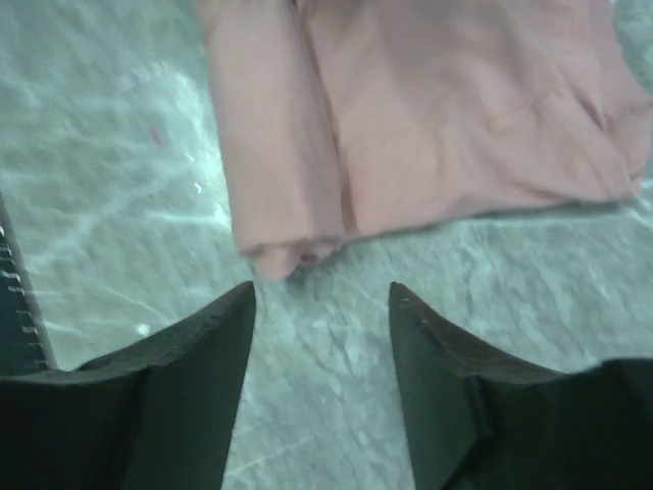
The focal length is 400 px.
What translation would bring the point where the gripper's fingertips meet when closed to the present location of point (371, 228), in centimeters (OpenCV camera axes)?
(3.0, -2.8, 11.3)

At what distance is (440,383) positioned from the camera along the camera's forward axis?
0.238 feet

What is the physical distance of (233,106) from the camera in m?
0.238

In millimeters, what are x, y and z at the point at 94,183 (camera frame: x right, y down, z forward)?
(-176, -44, 292)

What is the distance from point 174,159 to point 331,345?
0.564 feet

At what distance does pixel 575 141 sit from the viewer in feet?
0.804

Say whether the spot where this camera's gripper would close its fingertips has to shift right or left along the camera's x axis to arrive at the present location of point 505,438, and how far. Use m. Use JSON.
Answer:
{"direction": "right", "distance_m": 0.028}

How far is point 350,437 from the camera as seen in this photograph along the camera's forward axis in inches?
10.67

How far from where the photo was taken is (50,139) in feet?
0.971

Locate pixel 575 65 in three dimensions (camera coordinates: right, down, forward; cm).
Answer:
(16.0, -11.7, 26.2)

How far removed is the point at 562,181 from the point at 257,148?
0.604 ft

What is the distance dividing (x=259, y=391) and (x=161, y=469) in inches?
8.42

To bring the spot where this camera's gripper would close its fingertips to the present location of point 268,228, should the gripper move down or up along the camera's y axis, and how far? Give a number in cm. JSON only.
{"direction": "up", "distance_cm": 2.7}

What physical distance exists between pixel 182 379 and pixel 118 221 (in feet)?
0.820

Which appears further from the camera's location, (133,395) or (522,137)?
(522,137)

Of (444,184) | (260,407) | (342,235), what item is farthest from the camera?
(260,407)

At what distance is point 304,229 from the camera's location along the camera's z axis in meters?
0.216

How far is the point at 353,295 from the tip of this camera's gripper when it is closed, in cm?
12.7

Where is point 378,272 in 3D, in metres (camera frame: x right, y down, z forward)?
(0.029, 0.020, 0.272)

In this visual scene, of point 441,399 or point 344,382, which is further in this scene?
point 344,382

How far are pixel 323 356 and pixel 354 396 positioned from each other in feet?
0.111

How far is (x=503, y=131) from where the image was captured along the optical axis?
0.864ft

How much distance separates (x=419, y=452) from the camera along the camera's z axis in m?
0.090

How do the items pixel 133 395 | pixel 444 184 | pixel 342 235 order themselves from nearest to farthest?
1. pixel 133 395
2. pixel 342 235
3. pixel 444 184

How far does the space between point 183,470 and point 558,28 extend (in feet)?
1.053

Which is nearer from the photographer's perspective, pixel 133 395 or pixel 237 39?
pixel 133 395

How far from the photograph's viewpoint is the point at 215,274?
28.2 centimetres
